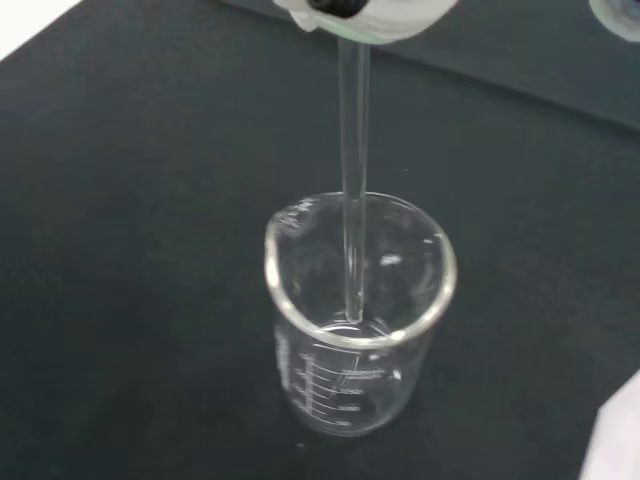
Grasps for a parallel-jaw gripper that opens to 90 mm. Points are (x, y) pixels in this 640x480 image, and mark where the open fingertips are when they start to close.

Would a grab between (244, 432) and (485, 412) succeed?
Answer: No

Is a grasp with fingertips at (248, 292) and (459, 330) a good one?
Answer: Yes

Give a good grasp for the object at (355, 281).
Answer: [[242, 287], [467, 317]]

